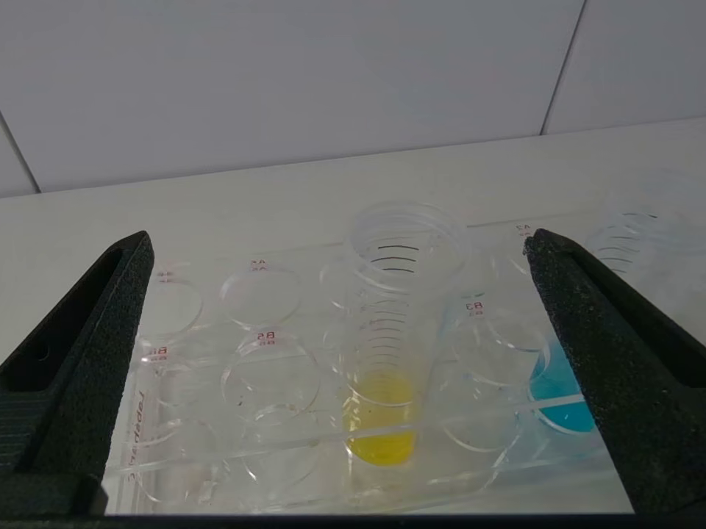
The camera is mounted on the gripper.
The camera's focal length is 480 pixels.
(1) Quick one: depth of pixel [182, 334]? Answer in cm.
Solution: approximately 25.0 cm
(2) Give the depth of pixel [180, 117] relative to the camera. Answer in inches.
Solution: approximately 12.9 in
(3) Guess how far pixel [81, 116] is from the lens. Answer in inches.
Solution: approximately 12.2 in
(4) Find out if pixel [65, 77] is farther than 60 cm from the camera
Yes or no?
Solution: no
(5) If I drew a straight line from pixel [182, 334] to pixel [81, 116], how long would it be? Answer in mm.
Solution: approximately 180 mm
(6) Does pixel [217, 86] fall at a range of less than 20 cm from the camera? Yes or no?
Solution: no
